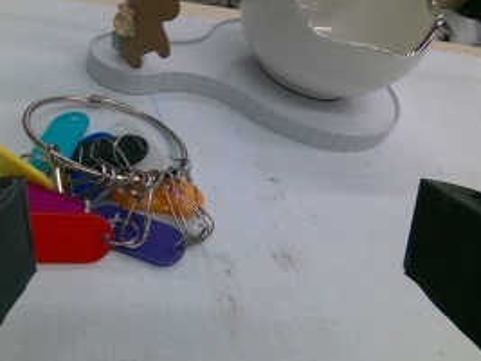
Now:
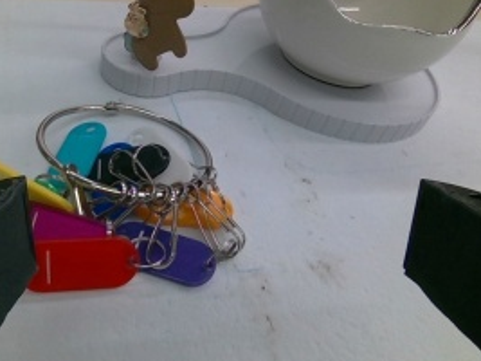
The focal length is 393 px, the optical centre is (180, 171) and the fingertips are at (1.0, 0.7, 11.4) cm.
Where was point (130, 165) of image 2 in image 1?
[111, 152]
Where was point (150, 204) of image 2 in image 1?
[127, 188]
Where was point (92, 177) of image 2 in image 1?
[74, 159]
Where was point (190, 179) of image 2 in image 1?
[166, 168]
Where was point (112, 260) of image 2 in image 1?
[88, 236]
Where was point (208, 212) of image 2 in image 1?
[181, 199]
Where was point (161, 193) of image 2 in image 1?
[138, 178]
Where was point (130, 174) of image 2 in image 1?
[110, 160]
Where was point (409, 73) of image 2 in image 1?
[373, 89]
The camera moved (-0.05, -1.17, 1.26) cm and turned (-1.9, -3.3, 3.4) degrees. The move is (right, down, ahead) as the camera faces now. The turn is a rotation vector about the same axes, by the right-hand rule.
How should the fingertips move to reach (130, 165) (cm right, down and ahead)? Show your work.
Match in image 1: (111, 152)
Lens distortion: small
Without the rotation = (111, 152) rotated by (1.9, 3.3, -3.4) degrees = (133, 143)
Disparity in y = 143 - 165 = -22 px
Pixels from centre = 143 - 171 = -28 px
Depth = (focal length × move down - pixels from centre × move ahead) / disparity = (393 × (-1.17) - (-28) × 1.26) / (-22) = (-459.81 - (-35.28)) / (-22) = -424.53 / (-22) = 19.3 cm
Right of the camera = (x - centre x) × depth / focal length = (130 - 180) × 19.3 / 393 = -2.5 cm
Down from the camera = (y - centre y) × depth / focal length = (165 - 171) × 19.3 / 393 = -0.3 cm
From the fingertips = (right, down, depth) - fingertips = (-2.5, -0.3, 19.3) - (1.0, 0.7, 11.4) = (-3.5, -1.0, 7.9) cm
If I closed now, would that point be between the fingertips? no
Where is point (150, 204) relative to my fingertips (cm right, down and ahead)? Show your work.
Match in image 1: (127, 188)
Lens distortion: small
Without the rotation = (127, 188) rotated by (1.9, 3.3, -3.4) degrees = (151, 177)
Disparity in y = 177 - 204 = -27 px
Pixels from centre = 177 - 171 = 6 px
Depth = (focal length × move down - pixels from centre × move ahead) / disparity = (393 × (-1.17) - 6 × 1.26) / (-27) = (-459.81 - 7.56) / (-27) = -467.37 / (-27) = 17.3 cm
Right of the camera = (x - centre x) × depth / focal length = (150 - 180) × 17.3 / 393 = -1.3 cm
Down from the camera = (y - centre y) × depth / focal length = (204 - 171) × 17.3 / 393 = 1.5 cm
From the fingertips = (right, down, depth) - fingertips = (-1.3, 1.5, 17.3) - (1.0, 0.7, 11.4) = (-2.3, 0.8, 5.9) cm
If I closed now, would that point be between the fingertips? no
